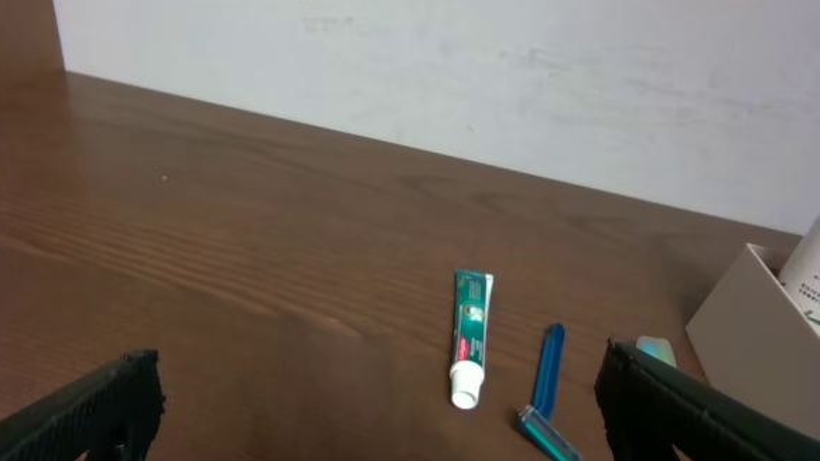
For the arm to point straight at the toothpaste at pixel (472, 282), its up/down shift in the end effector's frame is 0.146 m down.
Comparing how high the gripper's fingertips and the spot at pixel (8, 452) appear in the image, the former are higher.
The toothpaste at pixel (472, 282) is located 0.290 m from the end effector's fingertips.
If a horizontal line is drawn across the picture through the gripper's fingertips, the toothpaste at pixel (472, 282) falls above it.
